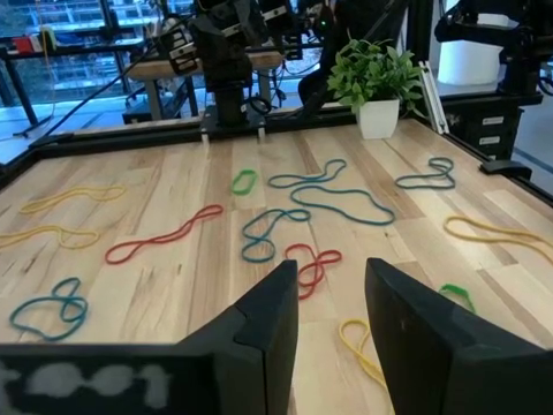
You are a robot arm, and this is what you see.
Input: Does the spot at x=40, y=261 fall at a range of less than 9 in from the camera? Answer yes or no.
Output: no
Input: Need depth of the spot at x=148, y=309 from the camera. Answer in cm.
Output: Around 32.8 cm.
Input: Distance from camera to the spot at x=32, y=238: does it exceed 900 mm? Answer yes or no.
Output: no
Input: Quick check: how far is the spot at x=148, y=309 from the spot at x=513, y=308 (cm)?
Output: I'd say 30.3 cm.
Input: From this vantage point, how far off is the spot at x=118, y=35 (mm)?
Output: About 3478 mm from the camera.
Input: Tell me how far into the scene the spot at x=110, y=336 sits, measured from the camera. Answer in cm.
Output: Estimated at 30.6 cm.
